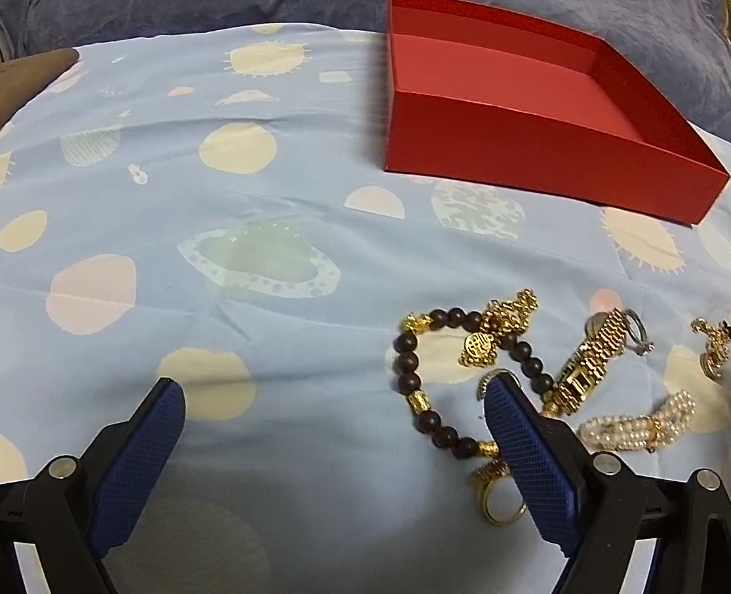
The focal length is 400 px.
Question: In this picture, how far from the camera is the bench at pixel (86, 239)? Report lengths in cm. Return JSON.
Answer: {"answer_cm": 16.4}

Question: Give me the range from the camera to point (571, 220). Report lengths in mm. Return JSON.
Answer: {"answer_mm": 207}

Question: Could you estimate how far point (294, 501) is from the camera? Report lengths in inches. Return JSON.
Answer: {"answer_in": 4.6}

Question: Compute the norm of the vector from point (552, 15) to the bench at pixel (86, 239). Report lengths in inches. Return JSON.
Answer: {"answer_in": 34.5}

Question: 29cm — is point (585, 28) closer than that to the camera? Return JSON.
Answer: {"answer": false}

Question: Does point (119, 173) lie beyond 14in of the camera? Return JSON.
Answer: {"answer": false}

